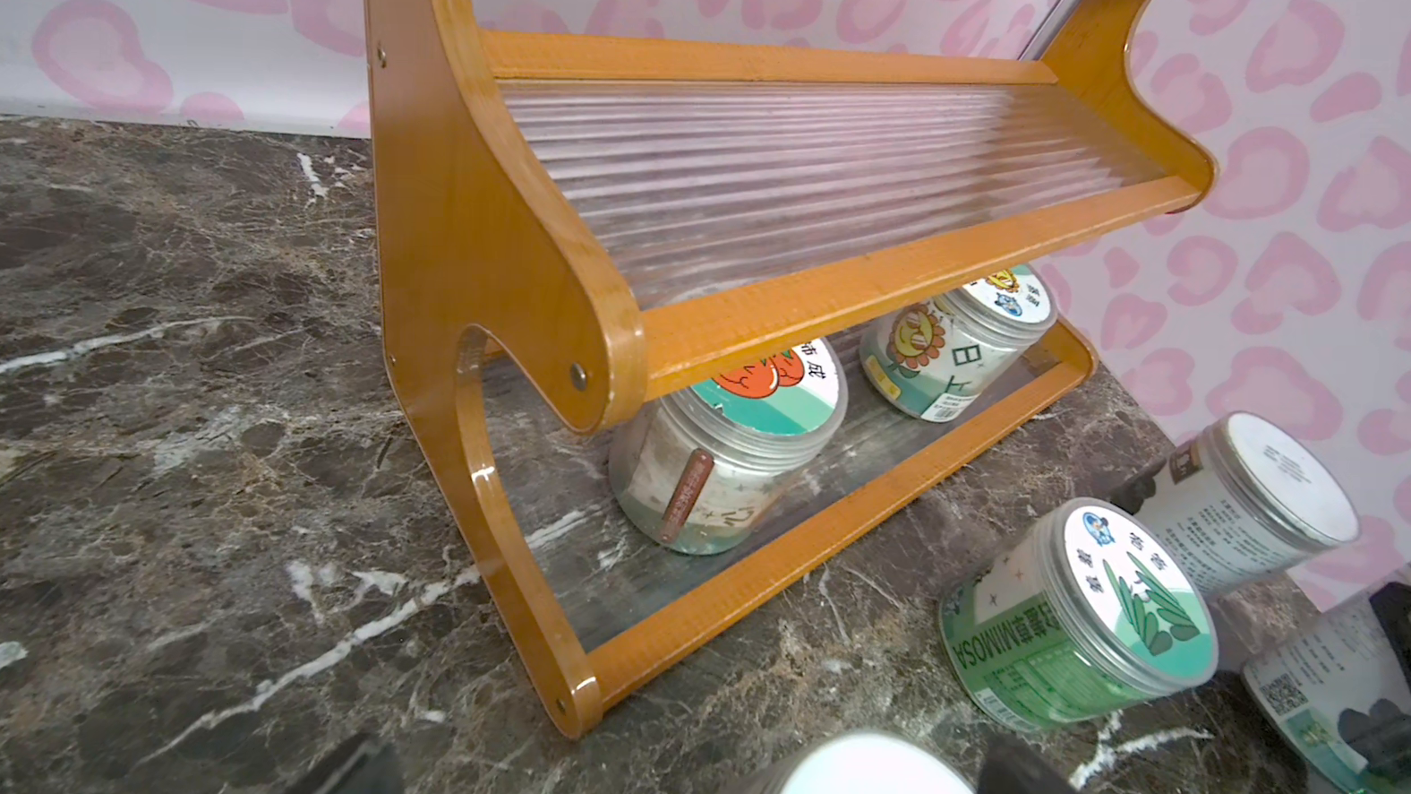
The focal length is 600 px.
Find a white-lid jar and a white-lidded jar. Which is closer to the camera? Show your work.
White-lid jar: pixel (715, 444), depth ≈ 22.9 cm
White-lidded jar: pixel (1247, 504), depth ≈ 34.0 cm
Compare the depths: 22.9 < 34.0
Closer: white-lid jar
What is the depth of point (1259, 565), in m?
0.35
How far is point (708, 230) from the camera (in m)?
0.19
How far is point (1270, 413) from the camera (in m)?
0.54
